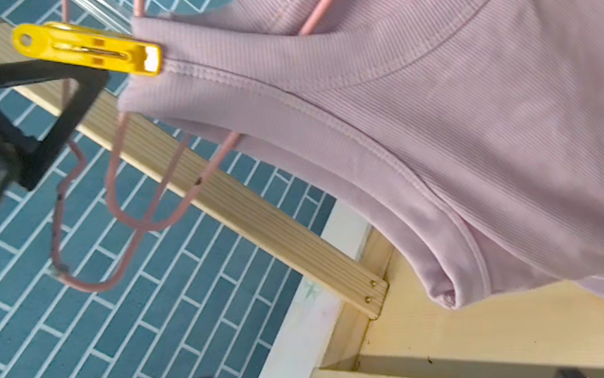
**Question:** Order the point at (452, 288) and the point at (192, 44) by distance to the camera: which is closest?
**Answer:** the point at (192, 44)

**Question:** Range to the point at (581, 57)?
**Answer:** approximately 0.225 m

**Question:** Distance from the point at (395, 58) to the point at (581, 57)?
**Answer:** approximately 0.101 m

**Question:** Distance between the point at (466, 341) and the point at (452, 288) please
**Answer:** approximately 0.232 m

